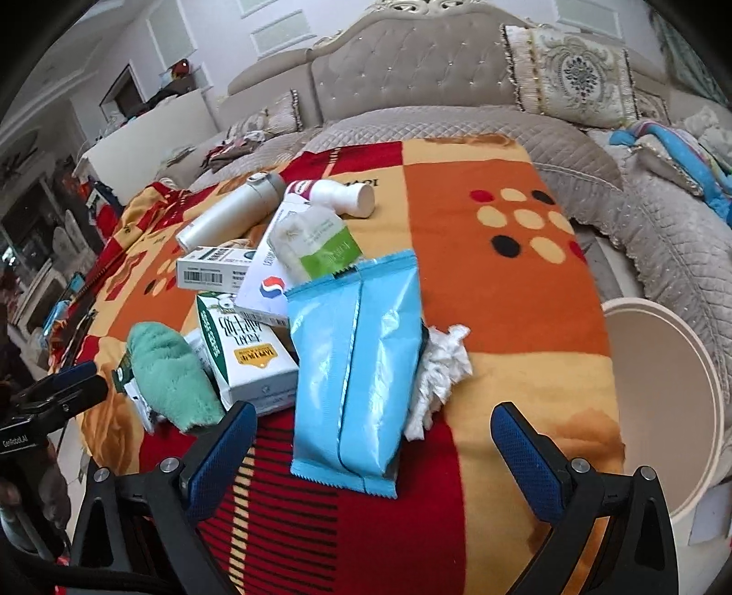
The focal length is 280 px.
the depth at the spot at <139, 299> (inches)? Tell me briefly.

Somewhere near 14.4 inches.

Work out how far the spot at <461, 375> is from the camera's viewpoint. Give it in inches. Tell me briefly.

About 5.6 inches from the camera.

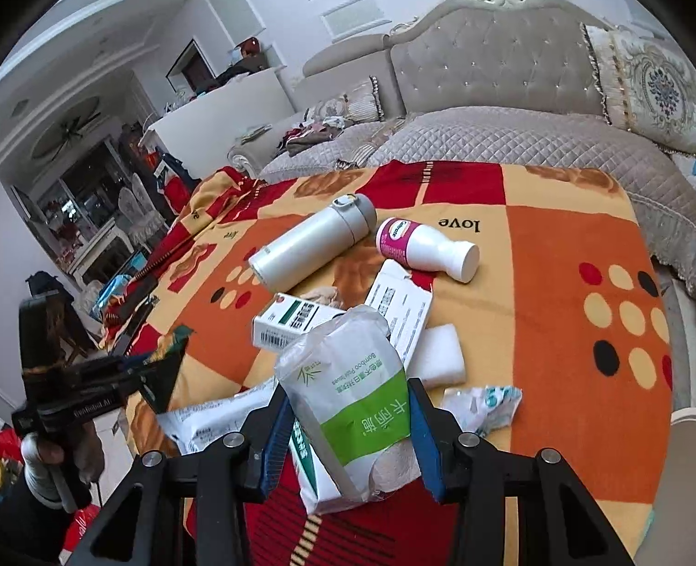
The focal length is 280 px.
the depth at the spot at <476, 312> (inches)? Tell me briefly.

Somewhere near 9.4 inches.

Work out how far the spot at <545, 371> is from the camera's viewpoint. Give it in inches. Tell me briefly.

About 6.8 inches from the camera.

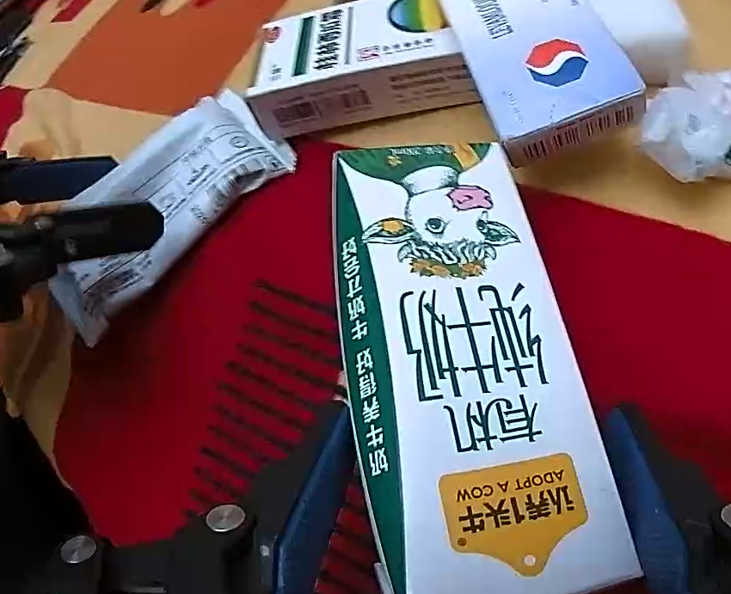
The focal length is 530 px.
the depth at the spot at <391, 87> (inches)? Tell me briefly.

Somewhere near 7.4 inches.

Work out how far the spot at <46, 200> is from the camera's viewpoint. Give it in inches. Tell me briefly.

About 8.4 inches from the camera.

